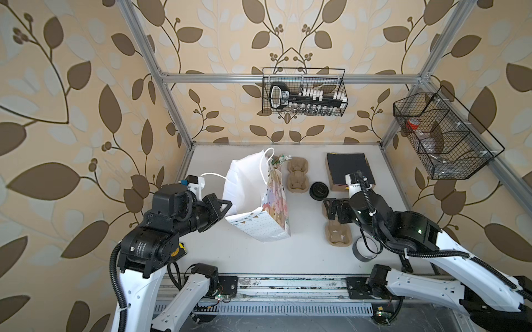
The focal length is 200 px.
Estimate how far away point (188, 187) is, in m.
0.541
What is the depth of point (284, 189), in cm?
80.6
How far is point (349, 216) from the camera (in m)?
0.571
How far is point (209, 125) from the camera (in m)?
1.169
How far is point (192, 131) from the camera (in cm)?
121.2
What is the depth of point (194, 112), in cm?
110.2
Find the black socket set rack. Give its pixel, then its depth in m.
(307, 99), 0.852 m
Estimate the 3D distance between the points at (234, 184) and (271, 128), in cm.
59.6
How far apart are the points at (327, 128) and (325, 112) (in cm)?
29.9
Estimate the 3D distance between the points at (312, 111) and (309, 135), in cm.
32.9
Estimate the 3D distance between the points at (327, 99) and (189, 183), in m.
0.629
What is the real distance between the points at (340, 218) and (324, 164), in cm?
57.3
